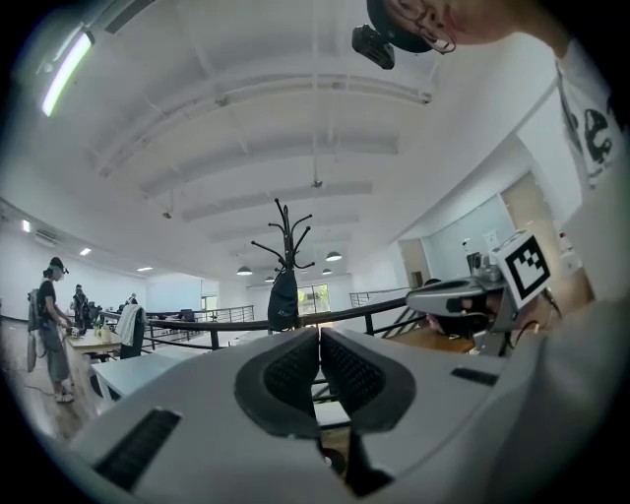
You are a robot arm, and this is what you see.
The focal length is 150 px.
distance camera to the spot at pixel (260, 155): 2.44 meters
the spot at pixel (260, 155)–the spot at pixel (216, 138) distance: 0.86 meters
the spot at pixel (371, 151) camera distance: 2.52 meters
